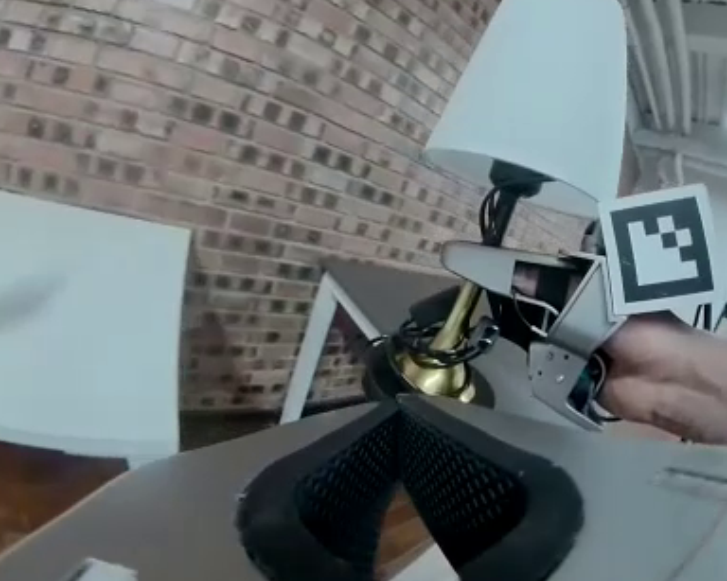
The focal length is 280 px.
Input: Which would the camera see as farther away: the spot at pixel (472,275) or the spot at pixel (235,74)?
Output: spot at pixel (235,74)
Input: Compute the depth of the spot at pixel (565,441) in camera coordinates. [mm] Digits only.
Output: 76
Input: How far does the camera sit from the spot at pixel (470,343) (mm)? Digits only.
Output: 236
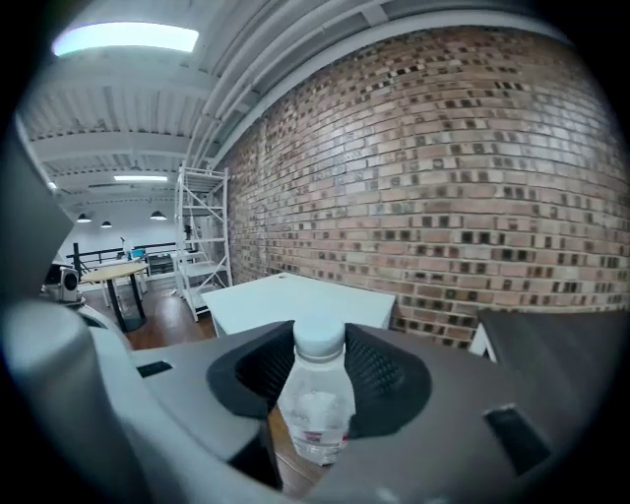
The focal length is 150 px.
Input: Which would the camera see as farther away: the spot at pixel (221,213) or the spot at pixel (245,264)?
Output: spot at pixel (221,213)
Input: Compute the depth of the spot at pixel (346,309) in camera coordinates. [mm] Digits only.
Output: 570
Input: How far does the camera sit from the spot at pixel (229,292) (mm)? Digits only.
Output: 727
